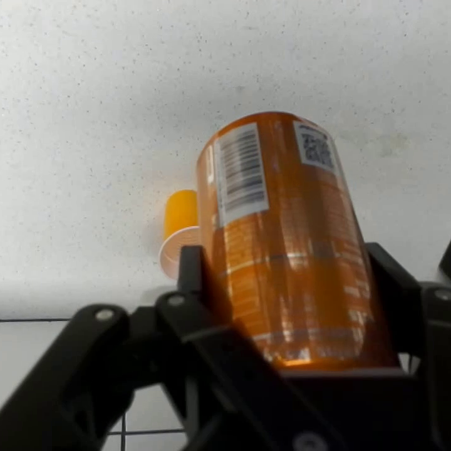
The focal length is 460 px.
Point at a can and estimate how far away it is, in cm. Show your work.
Location: (277, 200)
Edge pixels: (207, 272), (359, 230)
Apparent span = √((359 - 207)² + (272 - 230)²) = 158 px
Physical span ≈ 5.0 cm
Depth = focal length · physical span / apparent span = 460 · 5.0 / 158 = 14.6 cm
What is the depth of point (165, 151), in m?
0.606
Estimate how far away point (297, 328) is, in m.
0.119
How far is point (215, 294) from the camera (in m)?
0.140
